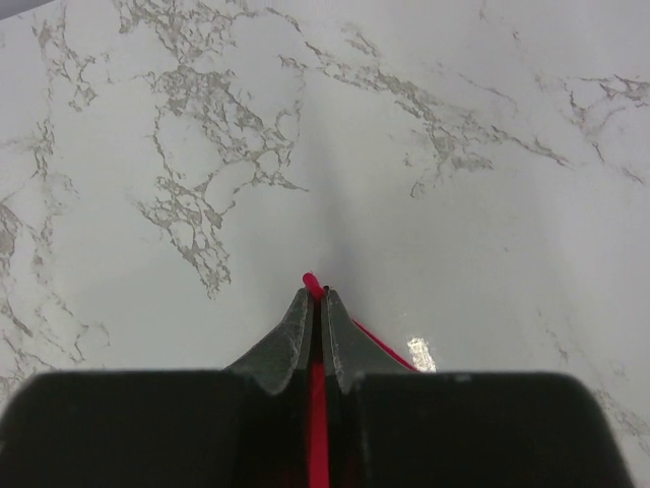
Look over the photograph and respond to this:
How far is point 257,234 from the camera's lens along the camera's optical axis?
0.157 m

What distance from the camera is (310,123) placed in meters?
0.158

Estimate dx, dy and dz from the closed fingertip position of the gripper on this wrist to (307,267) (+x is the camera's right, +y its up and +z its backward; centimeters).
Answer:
(-0.4, 1.2, -0.6)

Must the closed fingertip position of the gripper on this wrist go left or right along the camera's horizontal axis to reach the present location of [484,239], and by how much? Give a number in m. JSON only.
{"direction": "right", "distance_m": 0.064}

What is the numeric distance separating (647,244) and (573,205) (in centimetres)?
3.1

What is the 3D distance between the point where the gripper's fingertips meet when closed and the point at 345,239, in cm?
2.6

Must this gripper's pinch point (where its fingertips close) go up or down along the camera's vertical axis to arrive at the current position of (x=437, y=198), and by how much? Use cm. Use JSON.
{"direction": "up", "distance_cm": 3.9}

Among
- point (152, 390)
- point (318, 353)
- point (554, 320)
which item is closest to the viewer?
point (152, 390)

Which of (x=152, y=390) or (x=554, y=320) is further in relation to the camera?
(x=554, y=320)

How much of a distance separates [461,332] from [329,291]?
0.054m

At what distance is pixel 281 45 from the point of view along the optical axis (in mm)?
160

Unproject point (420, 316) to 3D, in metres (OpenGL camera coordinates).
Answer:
(0.037, -0.027, -0.152)

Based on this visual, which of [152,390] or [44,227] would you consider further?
[44,227]

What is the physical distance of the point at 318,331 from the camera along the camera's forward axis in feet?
0.353

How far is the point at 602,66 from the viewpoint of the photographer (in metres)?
0.152

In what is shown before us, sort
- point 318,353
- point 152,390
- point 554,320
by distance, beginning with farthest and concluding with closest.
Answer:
point 554,320 > point 318,353 > point 152,390

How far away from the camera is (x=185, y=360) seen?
156 mm

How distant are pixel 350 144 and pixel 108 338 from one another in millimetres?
124

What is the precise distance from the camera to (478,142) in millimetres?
154

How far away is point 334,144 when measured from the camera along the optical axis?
15.7cm

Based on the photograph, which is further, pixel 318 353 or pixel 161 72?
pixel 161 72

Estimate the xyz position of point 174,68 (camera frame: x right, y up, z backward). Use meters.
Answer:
(-0.061, 0.072, -0.162)

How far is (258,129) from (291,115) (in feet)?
0.048

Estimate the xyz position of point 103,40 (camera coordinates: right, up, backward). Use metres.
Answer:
(-0.092, 0.086, -0.164)

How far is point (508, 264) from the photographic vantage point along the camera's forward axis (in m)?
0.151
